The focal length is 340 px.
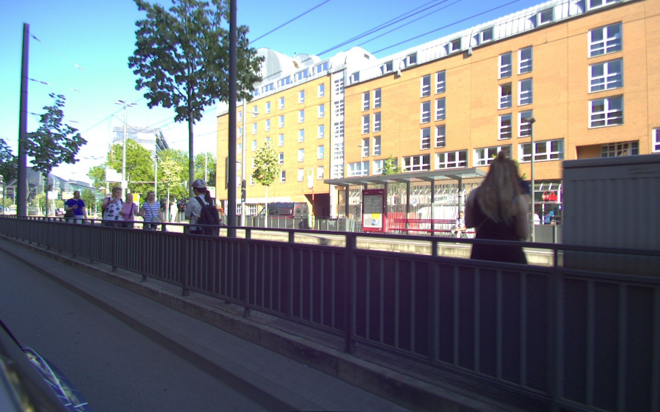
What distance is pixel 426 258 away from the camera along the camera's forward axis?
36.5 feet

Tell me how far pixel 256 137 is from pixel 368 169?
2266cm

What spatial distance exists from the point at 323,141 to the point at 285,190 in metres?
9.69

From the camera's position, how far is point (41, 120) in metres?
13.8

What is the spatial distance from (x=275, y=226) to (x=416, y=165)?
35661mm

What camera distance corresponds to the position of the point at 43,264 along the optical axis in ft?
28.5

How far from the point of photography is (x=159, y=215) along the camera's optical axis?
30.1 ft

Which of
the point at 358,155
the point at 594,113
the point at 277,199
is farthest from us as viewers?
the point at 277,199

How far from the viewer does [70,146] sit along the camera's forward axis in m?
14.8

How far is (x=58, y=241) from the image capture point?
9373 mm

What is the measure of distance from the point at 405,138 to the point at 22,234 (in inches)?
1307

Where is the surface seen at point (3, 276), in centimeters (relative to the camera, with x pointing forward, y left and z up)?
(759, 711, -156)

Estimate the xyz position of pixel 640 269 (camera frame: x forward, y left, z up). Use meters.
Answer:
(1.66, -1.52, -0.30)

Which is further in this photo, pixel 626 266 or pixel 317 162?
pixel 317 162

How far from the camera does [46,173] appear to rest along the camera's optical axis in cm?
1398

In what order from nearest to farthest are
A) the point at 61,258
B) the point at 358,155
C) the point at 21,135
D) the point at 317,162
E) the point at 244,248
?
the point at 61,258 → the point at 244,248 → the point at 21,135 → the point at 358,155 → the point at 317,162

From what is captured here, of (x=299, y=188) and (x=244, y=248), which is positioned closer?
(x=244, y=248)

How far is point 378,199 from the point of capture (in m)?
16.7

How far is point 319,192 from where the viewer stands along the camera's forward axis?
46538 mm

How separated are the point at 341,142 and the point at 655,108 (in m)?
29.2

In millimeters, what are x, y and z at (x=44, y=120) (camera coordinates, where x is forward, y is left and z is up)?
(13795, 11270, 3290)

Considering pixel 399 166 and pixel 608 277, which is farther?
pixel 399 166

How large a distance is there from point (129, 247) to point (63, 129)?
458 inches
